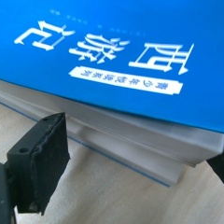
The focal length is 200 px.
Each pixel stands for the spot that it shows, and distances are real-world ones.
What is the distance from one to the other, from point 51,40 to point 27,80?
0.087ft

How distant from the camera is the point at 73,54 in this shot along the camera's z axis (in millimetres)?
88

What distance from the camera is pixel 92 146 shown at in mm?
113

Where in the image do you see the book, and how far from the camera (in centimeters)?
(105, 46), 9.0 centimeters

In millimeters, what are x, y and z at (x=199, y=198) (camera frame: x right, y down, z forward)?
(49, 49, 112)

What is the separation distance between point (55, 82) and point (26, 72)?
0.015m

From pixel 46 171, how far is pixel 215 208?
9.5 centimetres

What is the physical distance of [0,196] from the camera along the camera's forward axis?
4.9 cm

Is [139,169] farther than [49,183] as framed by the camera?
Yes

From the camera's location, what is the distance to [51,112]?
0.104m

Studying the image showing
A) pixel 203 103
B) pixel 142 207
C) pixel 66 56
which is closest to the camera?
pixel 203 103

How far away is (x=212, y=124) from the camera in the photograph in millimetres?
61

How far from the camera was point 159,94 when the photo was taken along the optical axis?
0.070 m

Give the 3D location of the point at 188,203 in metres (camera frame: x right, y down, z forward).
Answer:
(0.043, 0.051, 0.111)

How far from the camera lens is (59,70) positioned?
8.2 centimetres

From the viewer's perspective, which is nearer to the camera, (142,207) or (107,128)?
(107,128)

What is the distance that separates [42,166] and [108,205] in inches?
2.32

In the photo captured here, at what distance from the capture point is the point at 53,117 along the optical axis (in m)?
0.087
